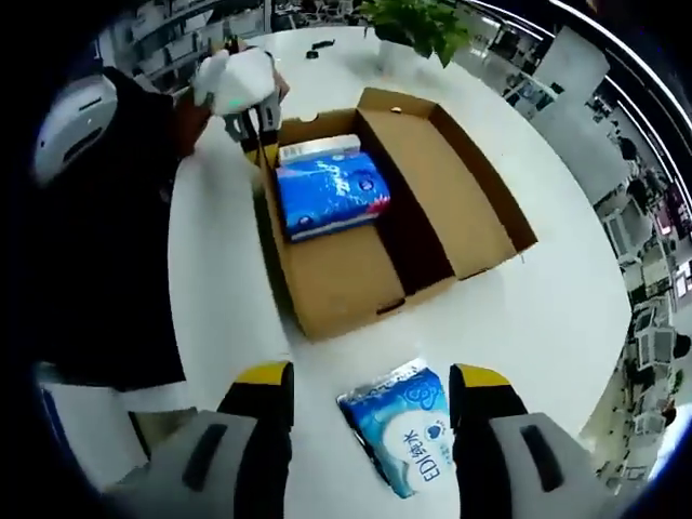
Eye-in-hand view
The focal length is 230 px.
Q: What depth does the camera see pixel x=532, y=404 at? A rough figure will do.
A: Roughly 0.25 m
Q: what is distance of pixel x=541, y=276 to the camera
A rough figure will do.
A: Roughly 0.34 m
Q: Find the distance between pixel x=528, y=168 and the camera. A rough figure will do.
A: Roughly 0.46 m
